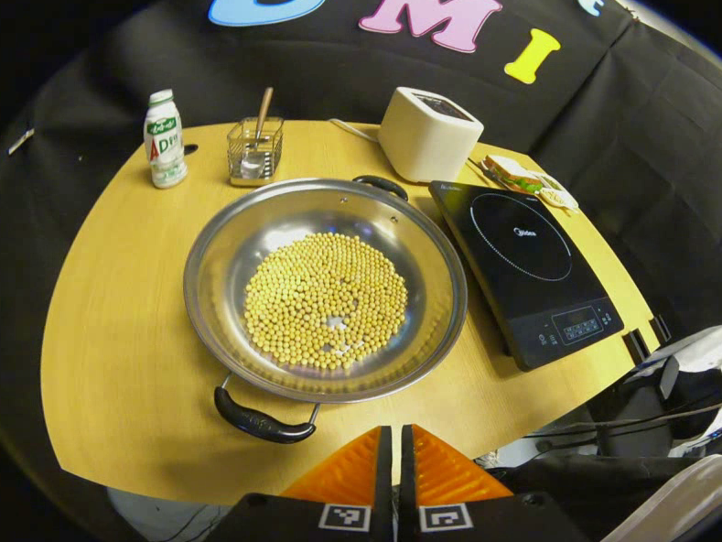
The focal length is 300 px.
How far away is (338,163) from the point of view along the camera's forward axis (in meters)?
0.562

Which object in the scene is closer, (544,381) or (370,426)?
(370,426)

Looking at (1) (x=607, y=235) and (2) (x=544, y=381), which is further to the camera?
(1) (x=607, y=235)

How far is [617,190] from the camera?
761 mm

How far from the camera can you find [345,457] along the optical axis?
0.315ft

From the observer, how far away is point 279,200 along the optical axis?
1.101ft

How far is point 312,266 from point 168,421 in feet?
0.839

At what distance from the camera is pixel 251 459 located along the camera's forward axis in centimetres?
20.6

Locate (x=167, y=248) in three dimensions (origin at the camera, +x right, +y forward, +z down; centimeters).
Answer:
(-26.7, 34.0, -4.1)

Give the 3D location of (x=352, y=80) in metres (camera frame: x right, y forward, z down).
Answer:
(-0.048, 0.661, -0.606)

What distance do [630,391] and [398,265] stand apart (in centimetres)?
111.2

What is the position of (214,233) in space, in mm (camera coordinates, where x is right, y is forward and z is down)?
(-152, 278, -46)

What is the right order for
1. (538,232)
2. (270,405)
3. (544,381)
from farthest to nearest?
(538,232)
(544,381)
(270,405)

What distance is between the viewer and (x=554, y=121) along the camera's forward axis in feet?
2.897

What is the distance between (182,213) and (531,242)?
0.530 m

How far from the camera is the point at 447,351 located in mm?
229

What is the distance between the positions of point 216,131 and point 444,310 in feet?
2.254

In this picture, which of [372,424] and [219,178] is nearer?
[372,424]

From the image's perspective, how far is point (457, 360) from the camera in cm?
31.1

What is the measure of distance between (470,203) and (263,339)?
364mm

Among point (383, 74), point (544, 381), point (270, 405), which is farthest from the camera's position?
point (383, 74)

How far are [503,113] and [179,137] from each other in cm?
101.2

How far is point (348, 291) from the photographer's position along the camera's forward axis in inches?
13.09
